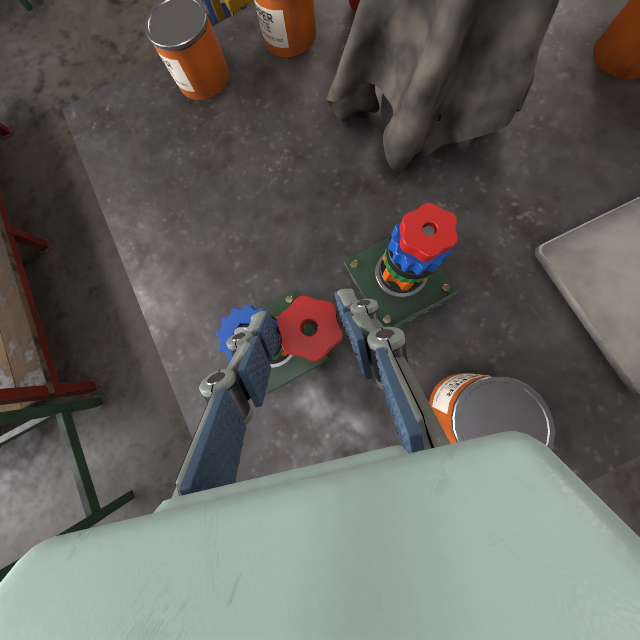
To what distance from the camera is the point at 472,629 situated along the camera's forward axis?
25 millimetres

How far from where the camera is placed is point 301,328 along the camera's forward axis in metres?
0.19

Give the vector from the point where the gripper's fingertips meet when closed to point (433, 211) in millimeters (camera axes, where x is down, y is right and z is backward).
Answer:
(-100, 109, -54)

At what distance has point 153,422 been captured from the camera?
128.4 cm

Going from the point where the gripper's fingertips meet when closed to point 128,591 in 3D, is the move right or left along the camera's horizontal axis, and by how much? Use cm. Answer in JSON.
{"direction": "left", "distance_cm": 1.8}

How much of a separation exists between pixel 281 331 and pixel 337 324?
4.2 centimetres

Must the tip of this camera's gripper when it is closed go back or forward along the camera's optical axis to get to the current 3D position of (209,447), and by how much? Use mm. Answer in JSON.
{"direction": "back", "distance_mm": 86}

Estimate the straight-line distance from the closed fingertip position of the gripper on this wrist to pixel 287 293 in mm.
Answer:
195

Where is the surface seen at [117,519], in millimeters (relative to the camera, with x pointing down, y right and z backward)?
(958, -973, -1227)

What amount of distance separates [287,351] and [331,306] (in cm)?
4.6

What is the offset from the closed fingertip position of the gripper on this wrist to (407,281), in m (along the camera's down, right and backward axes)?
(-0.048, 0.106, -0.112)

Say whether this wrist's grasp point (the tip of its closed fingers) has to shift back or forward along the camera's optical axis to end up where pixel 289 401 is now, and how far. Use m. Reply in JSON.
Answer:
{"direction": "forward", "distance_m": 0.171}

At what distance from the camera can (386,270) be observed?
290mm

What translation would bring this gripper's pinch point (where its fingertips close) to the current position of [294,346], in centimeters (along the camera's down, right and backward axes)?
(1.4, -0.9, -1.7)

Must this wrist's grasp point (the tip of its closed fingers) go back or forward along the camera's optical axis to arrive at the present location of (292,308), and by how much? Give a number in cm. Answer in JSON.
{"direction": "forward", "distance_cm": 2.1}

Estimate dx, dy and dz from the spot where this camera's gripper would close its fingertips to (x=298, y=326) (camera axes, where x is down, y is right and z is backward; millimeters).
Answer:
(0, -7, -19)

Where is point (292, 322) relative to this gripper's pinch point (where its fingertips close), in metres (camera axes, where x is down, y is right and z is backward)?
(-0.003, -0.011, -0.020)

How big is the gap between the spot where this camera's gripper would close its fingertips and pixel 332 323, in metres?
0.03

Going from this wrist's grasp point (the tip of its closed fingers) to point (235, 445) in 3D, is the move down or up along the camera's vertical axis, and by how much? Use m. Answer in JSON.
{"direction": "down", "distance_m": 0.045}

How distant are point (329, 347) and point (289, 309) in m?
0.04
